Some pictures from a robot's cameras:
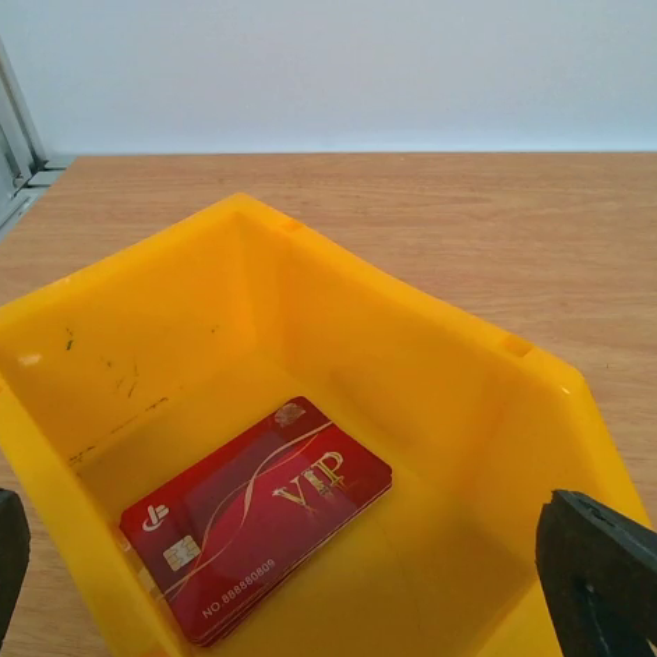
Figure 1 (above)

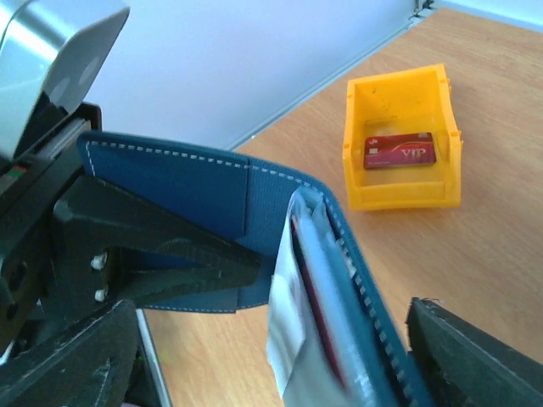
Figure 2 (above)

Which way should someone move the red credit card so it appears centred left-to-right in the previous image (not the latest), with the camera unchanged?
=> right
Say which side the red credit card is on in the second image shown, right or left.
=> right
